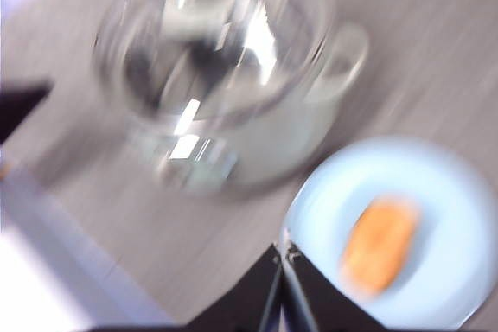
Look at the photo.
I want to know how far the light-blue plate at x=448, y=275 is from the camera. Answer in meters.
Roughly 0.372 m.
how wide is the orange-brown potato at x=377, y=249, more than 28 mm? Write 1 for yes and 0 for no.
1
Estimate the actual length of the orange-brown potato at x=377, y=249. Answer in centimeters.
My estimate is 9.0 cm.
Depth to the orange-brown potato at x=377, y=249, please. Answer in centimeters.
Depth: 34.4 cm.
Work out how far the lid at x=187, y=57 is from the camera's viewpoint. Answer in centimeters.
The lid at x=187, y=57 sits about 47.9 cm away.
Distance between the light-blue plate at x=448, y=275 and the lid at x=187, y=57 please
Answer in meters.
That's roughly 0.380 m.
